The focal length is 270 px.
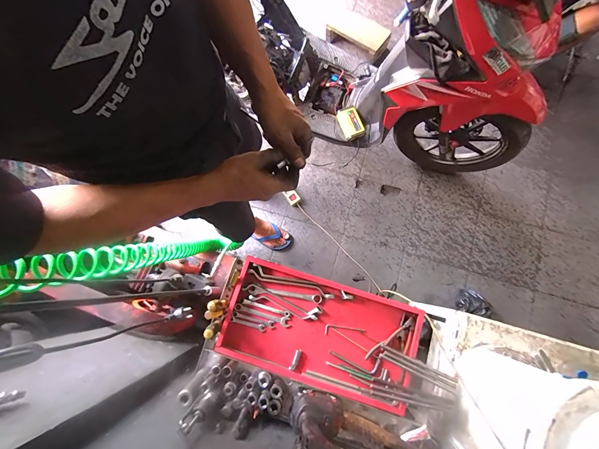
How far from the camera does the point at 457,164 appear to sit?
124.7 centimetres

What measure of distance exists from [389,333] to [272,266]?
35.6cm

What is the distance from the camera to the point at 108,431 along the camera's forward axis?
1.476ft

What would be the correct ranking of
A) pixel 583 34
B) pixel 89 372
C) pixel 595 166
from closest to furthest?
pixel 89 372 < pixel 583 34 < pixel 595 166

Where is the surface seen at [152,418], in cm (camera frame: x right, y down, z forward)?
(-28.5, 37.7, 52.2)

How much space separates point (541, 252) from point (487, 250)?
0.793 ft

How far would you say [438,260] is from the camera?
125.1 cm

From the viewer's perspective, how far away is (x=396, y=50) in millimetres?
809

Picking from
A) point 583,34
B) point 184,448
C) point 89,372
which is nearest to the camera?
point 184,448

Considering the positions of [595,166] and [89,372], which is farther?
[595,166]

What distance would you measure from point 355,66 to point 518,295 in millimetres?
1225

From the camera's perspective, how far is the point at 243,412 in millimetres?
602

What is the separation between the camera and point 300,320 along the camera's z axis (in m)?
0.731

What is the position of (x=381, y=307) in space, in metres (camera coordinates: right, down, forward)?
(0.220, 0.223, 0.723)

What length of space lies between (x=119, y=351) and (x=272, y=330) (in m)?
0.363

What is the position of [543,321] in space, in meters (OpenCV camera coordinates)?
(1.042, 0.415, 1.148)

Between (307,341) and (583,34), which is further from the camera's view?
(583,34)

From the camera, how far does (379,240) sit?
4.200 feet

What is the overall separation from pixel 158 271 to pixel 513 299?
1419 millimetres

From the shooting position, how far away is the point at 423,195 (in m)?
1.327

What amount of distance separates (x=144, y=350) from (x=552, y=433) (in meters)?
0.862

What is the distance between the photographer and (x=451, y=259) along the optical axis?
125.2cm

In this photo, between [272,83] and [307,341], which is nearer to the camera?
[272,83]
